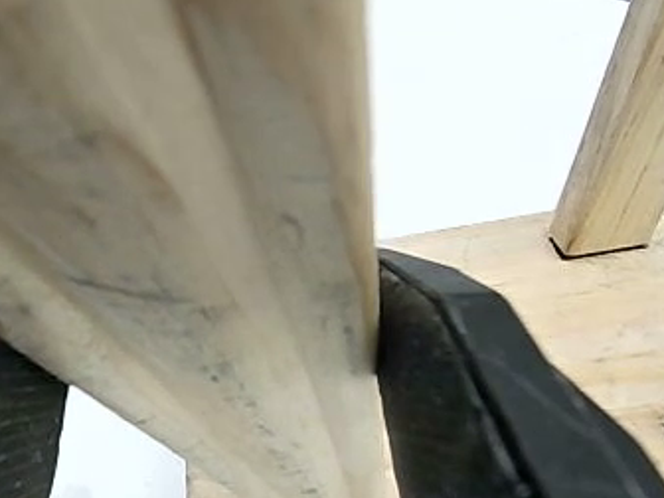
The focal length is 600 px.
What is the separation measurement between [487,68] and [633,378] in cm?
26.5

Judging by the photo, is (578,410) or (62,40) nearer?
(62,40)

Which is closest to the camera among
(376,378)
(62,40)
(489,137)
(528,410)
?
(62,40)

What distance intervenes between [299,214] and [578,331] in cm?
21.6

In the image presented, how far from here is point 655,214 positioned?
258 mm

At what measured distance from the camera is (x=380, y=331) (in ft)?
0.28

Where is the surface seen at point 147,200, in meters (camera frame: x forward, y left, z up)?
(0.049, 0.016, 0.004)

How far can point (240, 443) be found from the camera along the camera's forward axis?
0.10 m

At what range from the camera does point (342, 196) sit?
5.7 centimetres

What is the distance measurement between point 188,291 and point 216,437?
4.3 centimetres

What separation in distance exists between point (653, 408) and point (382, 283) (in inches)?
7.03

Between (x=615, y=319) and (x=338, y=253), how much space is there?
0.710 ft

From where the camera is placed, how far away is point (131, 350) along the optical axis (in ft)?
0.22

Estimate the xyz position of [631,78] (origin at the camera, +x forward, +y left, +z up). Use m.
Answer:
(0.209, -0.093, 0.055)

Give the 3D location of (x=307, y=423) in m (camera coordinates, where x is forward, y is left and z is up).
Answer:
(0.097, 0.004, -0.028)

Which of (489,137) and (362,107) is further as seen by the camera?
(489,137)

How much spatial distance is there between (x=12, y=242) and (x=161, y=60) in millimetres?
23

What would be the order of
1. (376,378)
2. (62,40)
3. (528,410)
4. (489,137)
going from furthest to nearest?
1. (489,137)
2. (376,378)
3. (528,410)
4. (62,40)

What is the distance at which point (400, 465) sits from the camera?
0.271 ft

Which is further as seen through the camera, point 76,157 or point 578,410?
point 578,410

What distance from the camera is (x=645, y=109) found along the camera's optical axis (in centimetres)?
22.1

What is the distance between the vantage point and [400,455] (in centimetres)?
8.1

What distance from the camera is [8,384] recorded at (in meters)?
0.06
